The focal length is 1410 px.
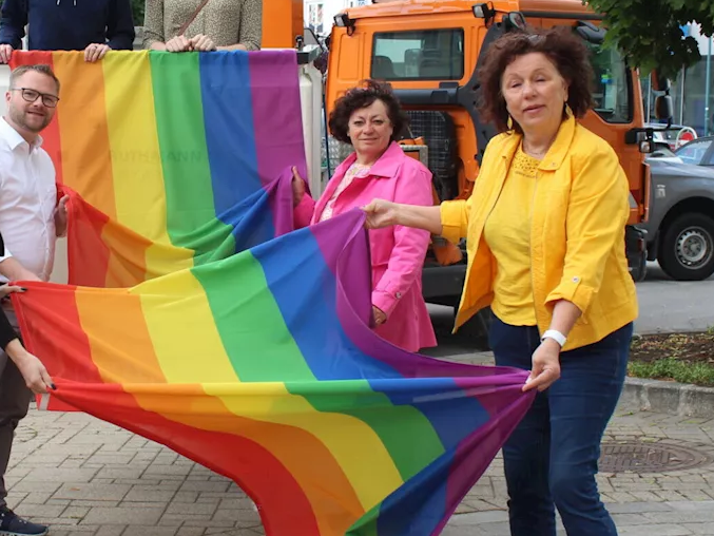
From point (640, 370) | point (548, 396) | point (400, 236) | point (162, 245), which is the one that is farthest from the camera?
point (640, 370)

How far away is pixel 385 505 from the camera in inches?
189

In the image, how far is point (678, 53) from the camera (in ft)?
34.3

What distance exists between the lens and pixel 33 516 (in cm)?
652

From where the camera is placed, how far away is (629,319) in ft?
15.4

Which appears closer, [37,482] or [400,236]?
[400,236]

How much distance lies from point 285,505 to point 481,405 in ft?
2.65

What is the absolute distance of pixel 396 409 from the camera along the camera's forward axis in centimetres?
475

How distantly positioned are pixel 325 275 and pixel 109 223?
183cm

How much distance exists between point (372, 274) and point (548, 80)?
1.42 metres

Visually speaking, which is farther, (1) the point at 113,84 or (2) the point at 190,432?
(1) the point at 113,84

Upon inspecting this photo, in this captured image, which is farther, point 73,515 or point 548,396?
point 73,515

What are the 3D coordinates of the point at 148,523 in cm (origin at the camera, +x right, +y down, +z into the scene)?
(-96, 118, 646)

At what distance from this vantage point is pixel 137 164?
23.6ft

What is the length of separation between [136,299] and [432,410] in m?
1.49

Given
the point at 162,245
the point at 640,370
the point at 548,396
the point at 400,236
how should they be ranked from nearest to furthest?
the point at 548,396 < the point at 400,236 < the point at 162,245 < the point at 640,370

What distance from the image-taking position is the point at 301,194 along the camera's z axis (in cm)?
713

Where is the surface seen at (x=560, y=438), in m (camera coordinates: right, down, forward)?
(0.65, 0.55, 4.62)

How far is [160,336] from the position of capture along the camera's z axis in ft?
18.0

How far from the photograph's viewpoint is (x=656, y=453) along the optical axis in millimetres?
8074

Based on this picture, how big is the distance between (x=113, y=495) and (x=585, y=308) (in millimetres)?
3267

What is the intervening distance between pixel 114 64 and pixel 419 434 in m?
3.17

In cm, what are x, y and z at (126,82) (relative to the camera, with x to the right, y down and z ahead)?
(-118, -95, 715)
